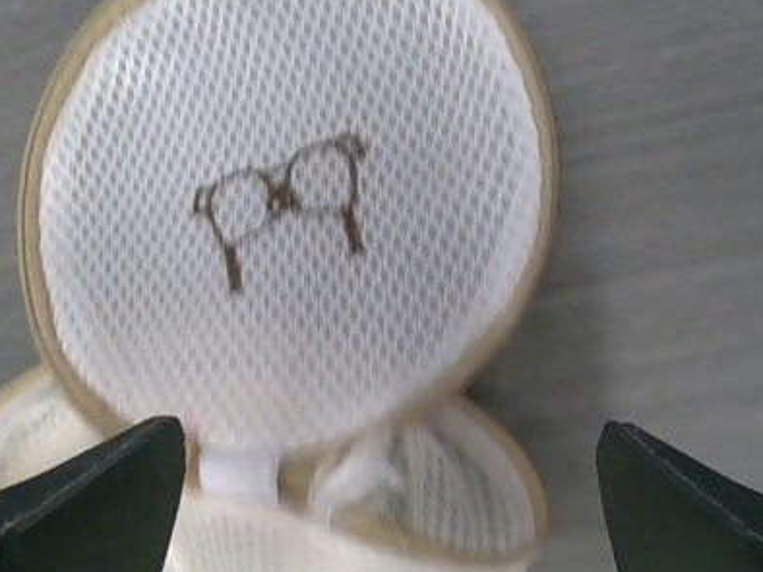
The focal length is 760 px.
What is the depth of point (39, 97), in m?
0.249
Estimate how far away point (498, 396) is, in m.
0.215
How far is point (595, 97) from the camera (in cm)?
20.6
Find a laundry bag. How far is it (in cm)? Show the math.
Pixel: (287, 198)
Edge pixels: (20, 265), (546, 512)
Size in pixels = √((546 - 20)² + (512 - 265)²) = 581 px
Real size ≈ 18.7 cm
Distance = focal length × real size / size in pixels = 760 × 18.7 / 581 = 24.5 cm
